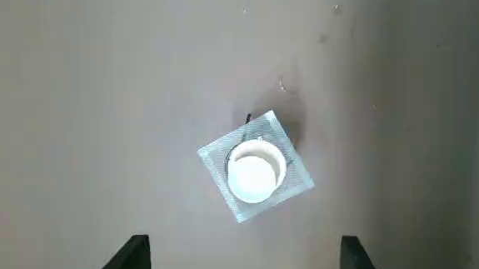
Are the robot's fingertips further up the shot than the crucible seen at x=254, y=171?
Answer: no
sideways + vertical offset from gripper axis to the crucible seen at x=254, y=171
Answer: 11 mm to the left, then 35 mm down
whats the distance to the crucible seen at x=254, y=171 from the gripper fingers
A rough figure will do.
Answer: about 291 mm
